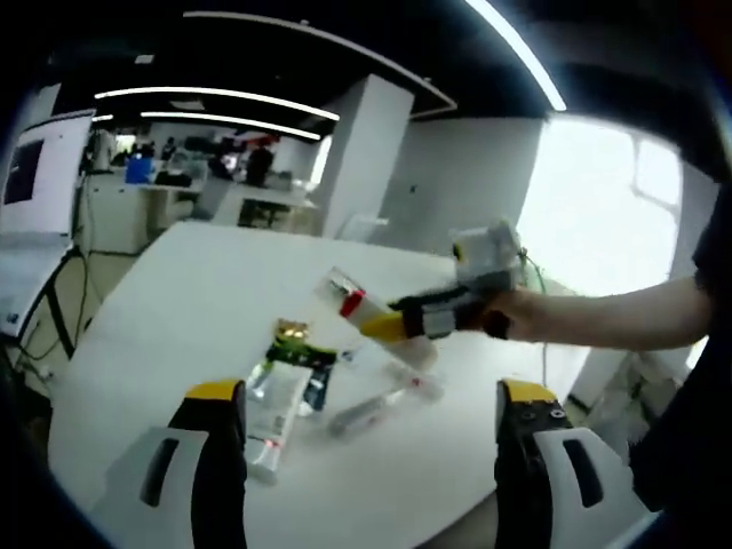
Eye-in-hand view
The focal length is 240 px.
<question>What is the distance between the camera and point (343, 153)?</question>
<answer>about 2.66 m</answer>
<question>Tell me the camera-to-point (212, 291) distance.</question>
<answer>about 0.47 m</answer>
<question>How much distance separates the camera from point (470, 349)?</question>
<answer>about 0.57 m</answer>
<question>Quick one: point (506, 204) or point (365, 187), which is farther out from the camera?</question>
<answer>point (365, 187)</answer>
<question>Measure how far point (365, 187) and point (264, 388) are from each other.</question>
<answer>about 2.96 m</answer>
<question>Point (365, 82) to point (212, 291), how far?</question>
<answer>about 3.12 m</answer>
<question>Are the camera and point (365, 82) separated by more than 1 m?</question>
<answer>yes</answer>
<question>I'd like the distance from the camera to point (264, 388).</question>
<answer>about 0.29 m</answer>
